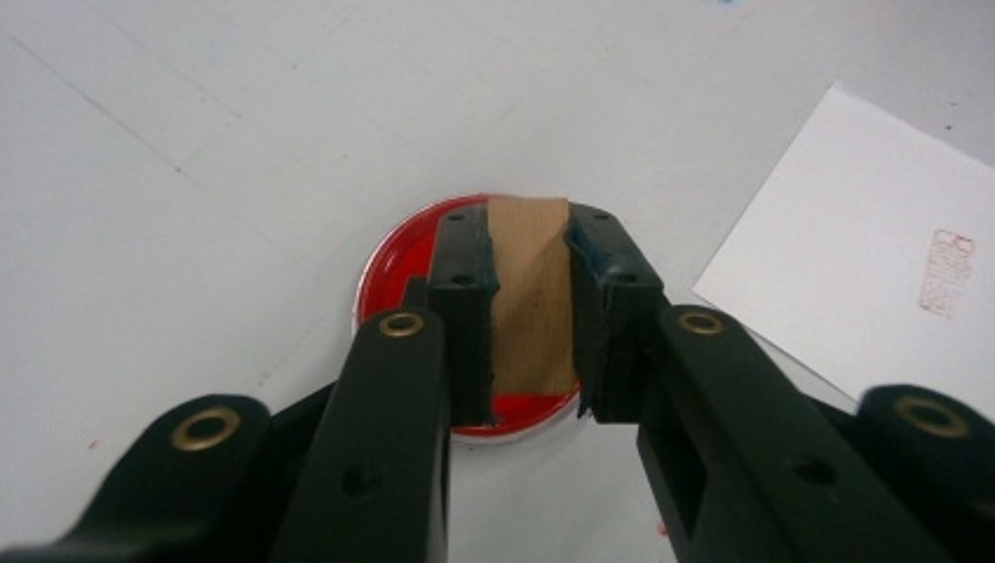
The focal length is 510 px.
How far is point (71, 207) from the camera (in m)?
0.181
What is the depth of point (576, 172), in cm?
18.6
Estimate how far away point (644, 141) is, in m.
0.190
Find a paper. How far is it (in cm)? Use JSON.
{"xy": [850, 266], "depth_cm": 17.3}
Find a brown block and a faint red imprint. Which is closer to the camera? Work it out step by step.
Brown block: at (526, 221), depth ≈ 10.1 cm
Faint red imprint: at (951, 249), depth ≈ 17.5 cm
Compare the depths: 10.1 < 17.5
Closer to the camera: brown block
